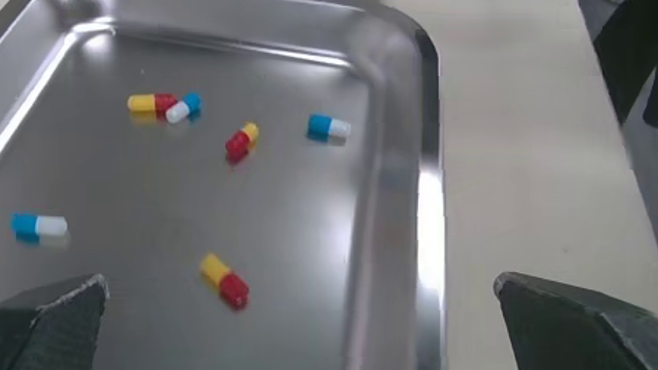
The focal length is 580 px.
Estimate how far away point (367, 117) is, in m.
0.267
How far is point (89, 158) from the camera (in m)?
0.248
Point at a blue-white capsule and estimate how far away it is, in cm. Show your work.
Pixel: (28, 225)
Endpoints: (12, 227), (67, 227)
Span in pixels = 67 - 12 = 55 px
Actual span ≈ 2.0 cm
Depth = focal length * actual span / span in pixels = 580 * 2.0 / 55 = 21.1 cm
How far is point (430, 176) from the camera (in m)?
0.216
